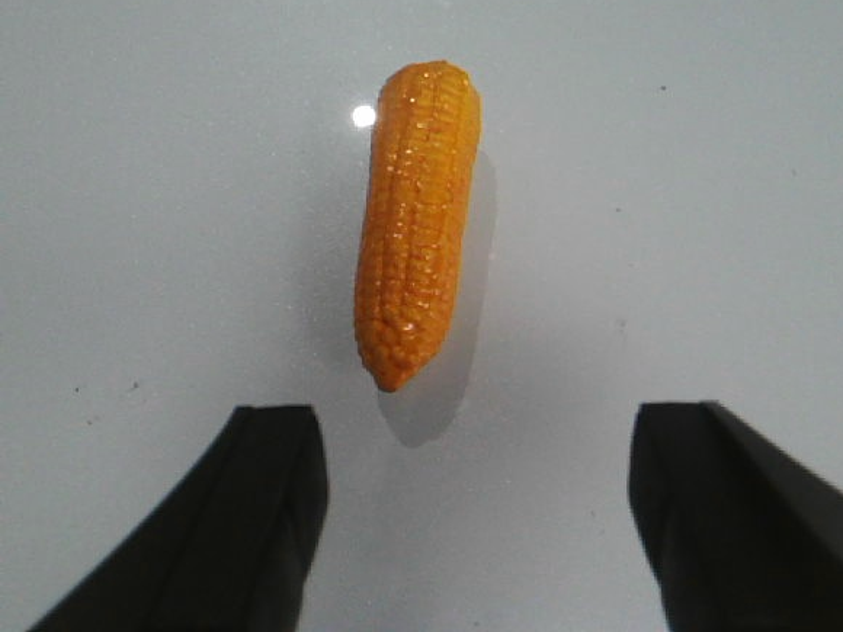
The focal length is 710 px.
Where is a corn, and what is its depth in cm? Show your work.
Location: (428, 124)
Endpoints: (388, 391), (436, 62)
Size in the image = sqrt((436 - 388)^2 + (391 - 62)^2) = 332 px
Physical size ≈ 13.3 cm
Distance from the camera = focal length * physical size / size in the image = 710 * 13.3 / 332 = 28.4 cm
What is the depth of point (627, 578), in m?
0.263
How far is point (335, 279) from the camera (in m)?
0.306
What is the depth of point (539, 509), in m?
0.272
